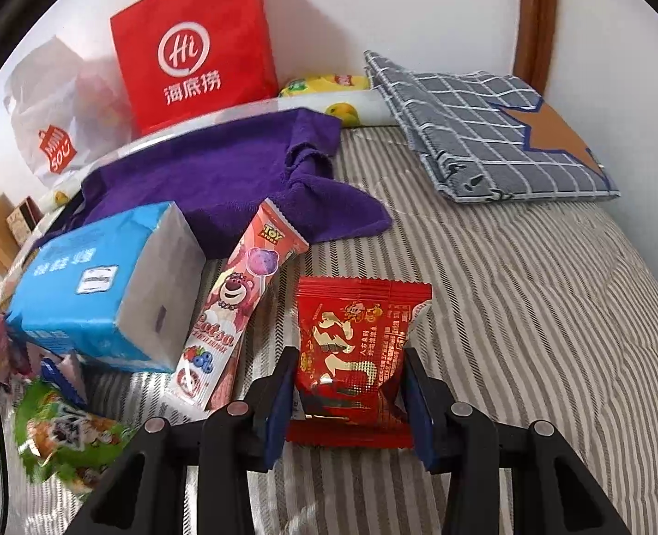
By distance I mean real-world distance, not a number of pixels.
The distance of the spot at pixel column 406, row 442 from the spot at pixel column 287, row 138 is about 0.299 meters.
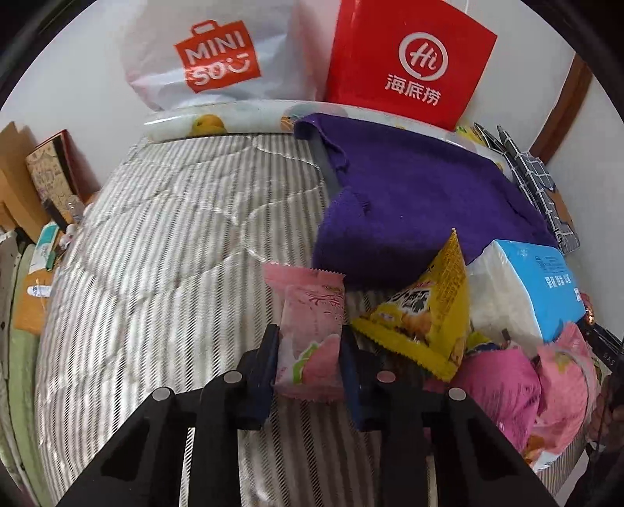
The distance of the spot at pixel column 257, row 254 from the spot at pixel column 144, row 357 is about 0.100 meters.
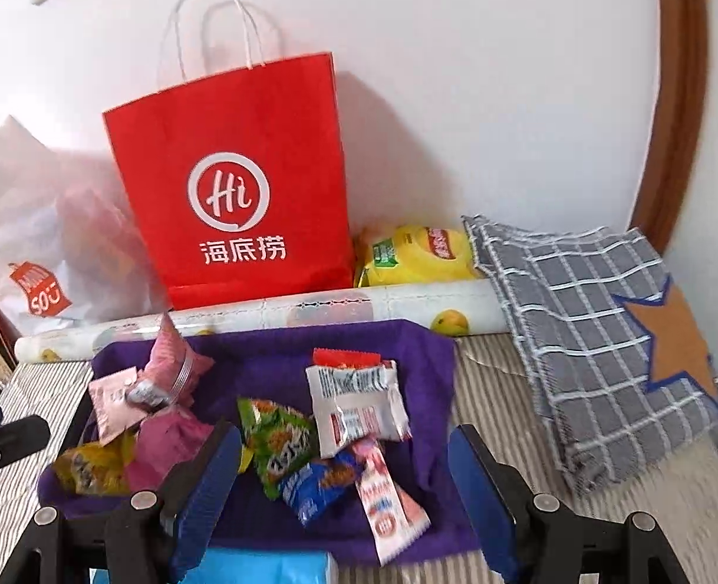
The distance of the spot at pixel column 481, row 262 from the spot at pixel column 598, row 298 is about 0.146 meters.
